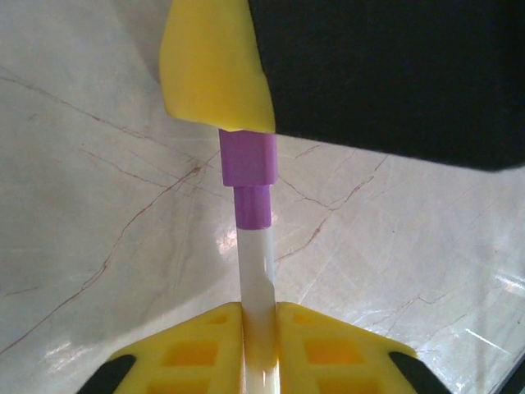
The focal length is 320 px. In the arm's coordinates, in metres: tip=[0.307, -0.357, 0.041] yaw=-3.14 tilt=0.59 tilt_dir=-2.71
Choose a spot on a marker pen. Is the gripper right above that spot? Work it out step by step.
Marker pen: pixel (256, 263)
Going straight down, the gripper lands at: (260, 320)
Error right in the picture: about -0.004 m
Error up in the picture: about 0.020 m
Picture right, in the arm's axes = (cos(yaw), sin(yaw)) = (cos(-3.14), sin(-3.14)) = (-1.000, -0.002)
Picture up, in the arm's axes = (-sin(yaw), cos(yaw)) = (0.002, -1.000)
Move = error right * picture right + error up * picture up = -0.004 * (-1.000, -0.002) + 0.020 * (0.002, -1.000) = (0.004, -0.020) m
New position = tip + move = (0.307, -0.357) + (0.004, -0.020) = (0.311, -0.377) m
Length of the move = sqrt(0.004^2 + (-0.020)^2) = 0.02040 m
Lined up (within 0.02 m)? 0.02040 >= 0.02, so no
